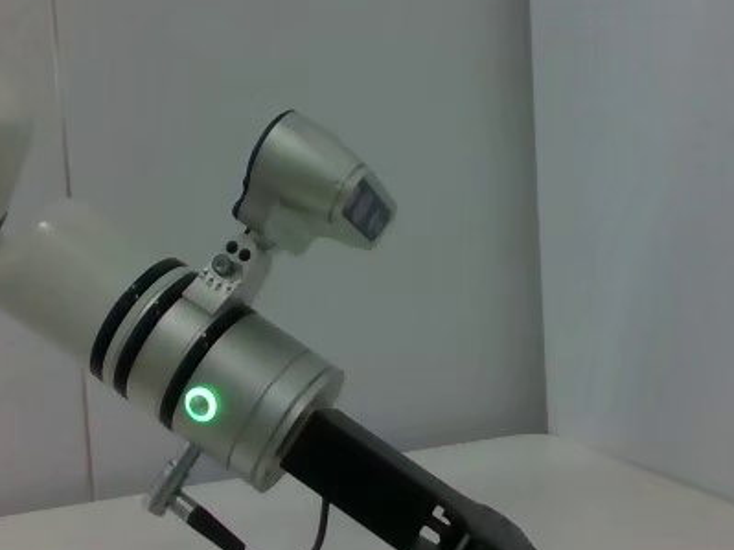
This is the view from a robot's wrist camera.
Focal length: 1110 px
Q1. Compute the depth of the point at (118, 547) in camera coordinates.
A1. Maybe 0.712 meters.

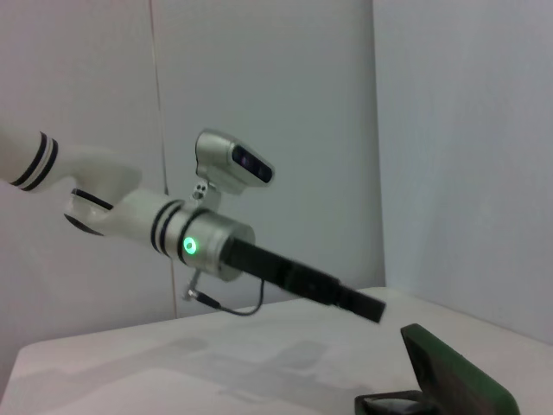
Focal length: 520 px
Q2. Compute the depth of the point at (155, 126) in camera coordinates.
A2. Maybe 0.782 meters.

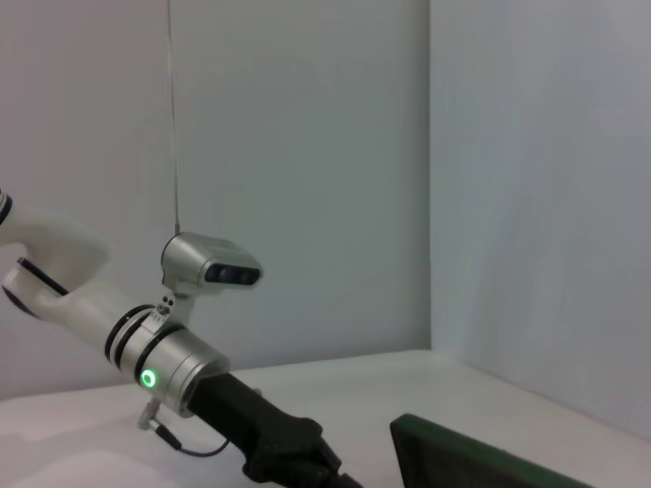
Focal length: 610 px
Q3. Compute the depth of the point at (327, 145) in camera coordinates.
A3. Maybe 0.855 meters.

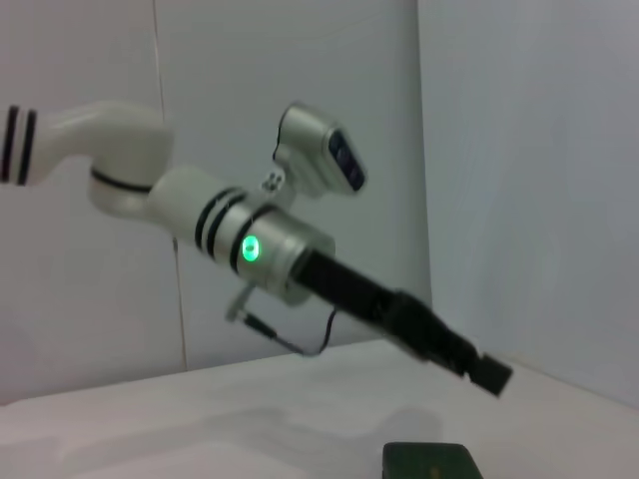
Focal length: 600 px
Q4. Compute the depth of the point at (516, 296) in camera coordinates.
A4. Maybe 0.736 meters.

